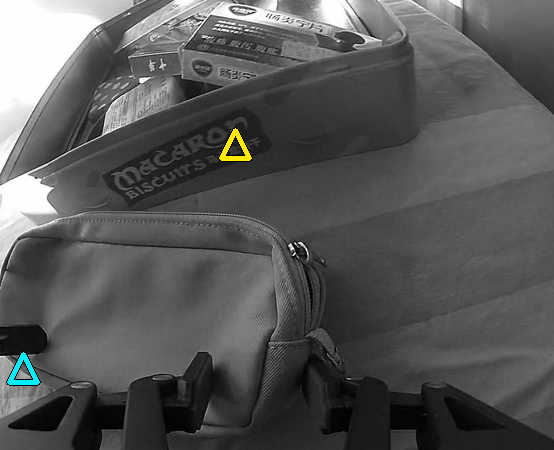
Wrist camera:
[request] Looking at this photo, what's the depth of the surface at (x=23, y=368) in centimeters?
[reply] The depth of the surface at (x=23, y=368) is 16.2 centimeters.
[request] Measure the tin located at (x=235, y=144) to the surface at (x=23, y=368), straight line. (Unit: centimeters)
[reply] Taking depth into account, the tin located at (x=235, y=144) and the surface at (x=23, y=368) are 18.2 centimeters apart.
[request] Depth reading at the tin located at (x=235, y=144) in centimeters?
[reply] The depth of the tin located at (x=235, y=144) is 22.5 centimeters.
